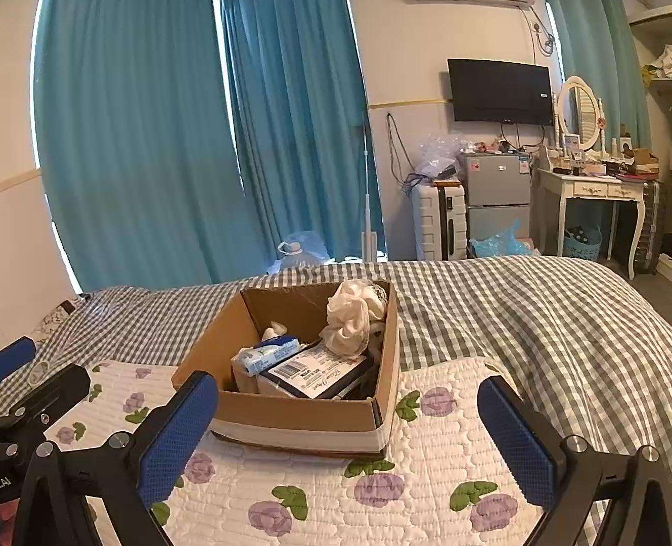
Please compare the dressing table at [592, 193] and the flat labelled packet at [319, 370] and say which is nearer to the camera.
The flat labelled packet.
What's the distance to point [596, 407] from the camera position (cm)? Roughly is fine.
Approximately 23 cm.
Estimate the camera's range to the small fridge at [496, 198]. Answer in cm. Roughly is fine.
Approximately 155 cm.
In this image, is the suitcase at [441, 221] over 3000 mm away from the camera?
No.
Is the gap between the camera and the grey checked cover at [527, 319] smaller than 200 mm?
No.
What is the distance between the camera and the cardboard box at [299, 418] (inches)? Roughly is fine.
Approximately 10 in.
